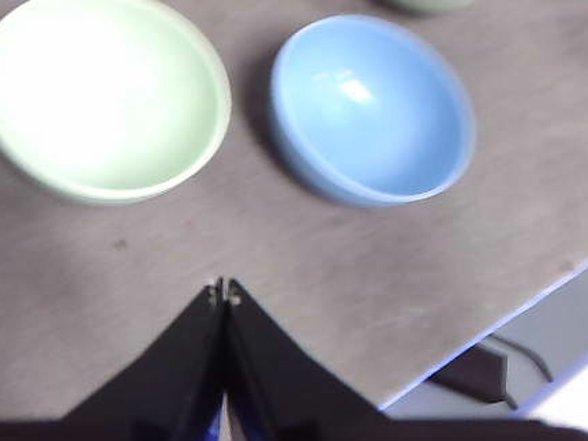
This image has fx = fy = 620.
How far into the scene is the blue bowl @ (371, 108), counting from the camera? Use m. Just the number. 0.452
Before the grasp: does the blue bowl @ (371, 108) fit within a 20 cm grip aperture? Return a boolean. true
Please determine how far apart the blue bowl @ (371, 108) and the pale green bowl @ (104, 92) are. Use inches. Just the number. 7.6
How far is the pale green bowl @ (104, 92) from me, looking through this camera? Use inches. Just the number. 15.6
